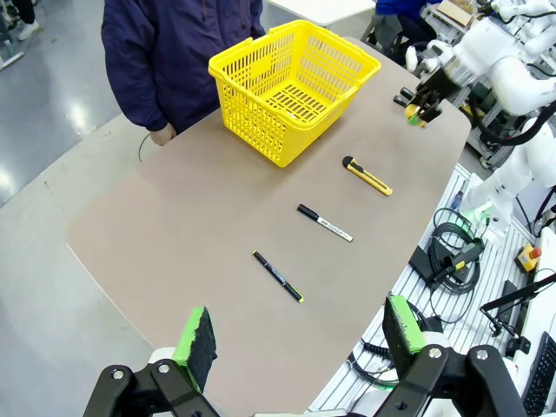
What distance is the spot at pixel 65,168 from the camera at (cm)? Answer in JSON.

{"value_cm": 158.7}

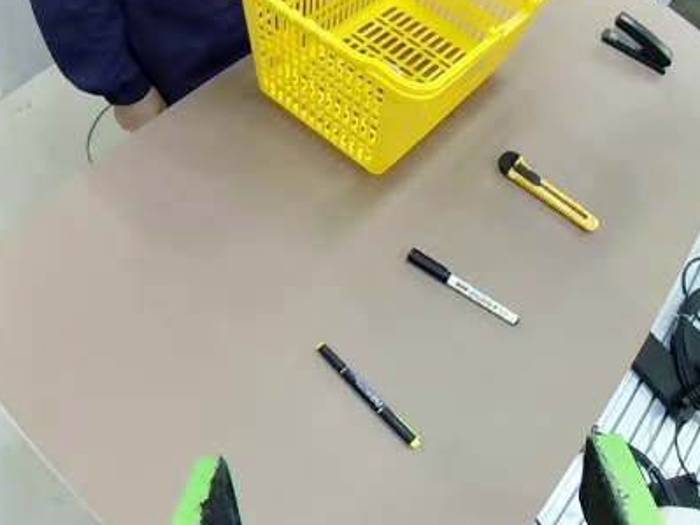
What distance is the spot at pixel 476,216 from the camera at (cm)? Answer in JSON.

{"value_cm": 71.5}

